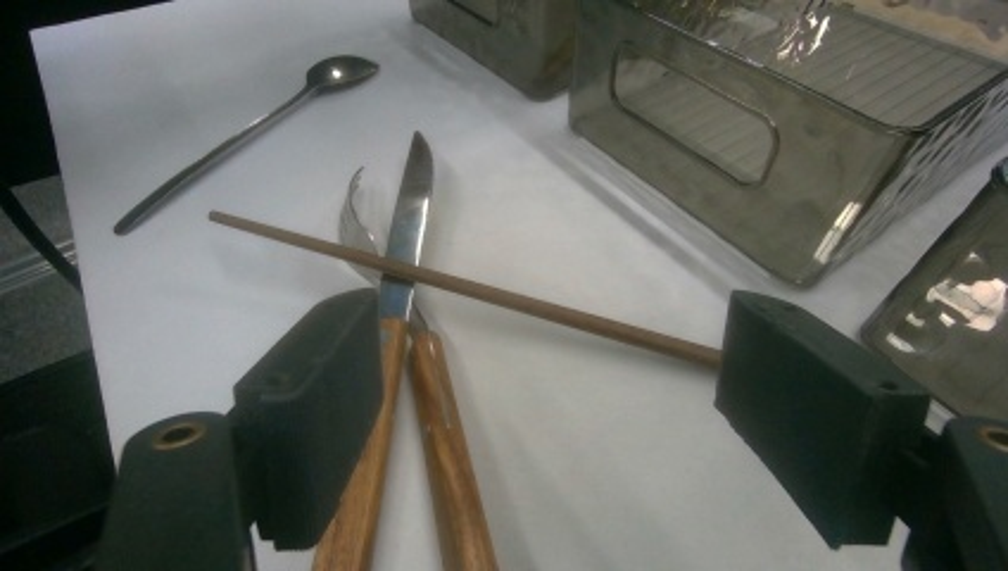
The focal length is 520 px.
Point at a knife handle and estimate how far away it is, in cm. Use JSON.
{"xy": [464, 531], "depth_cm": 13.7}
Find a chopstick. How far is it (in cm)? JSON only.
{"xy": [628, 334], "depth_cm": 19.3}
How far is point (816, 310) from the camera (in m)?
0.204
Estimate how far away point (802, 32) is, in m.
0.347
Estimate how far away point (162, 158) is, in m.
0.275
